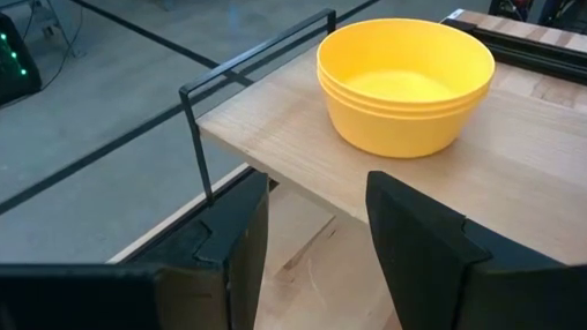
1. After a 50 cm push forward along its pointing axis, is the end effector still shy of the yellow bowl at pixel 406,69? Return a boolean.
False
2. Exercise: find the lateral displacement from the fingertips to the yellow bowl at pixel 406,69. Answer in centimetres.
Right by 9 cm.
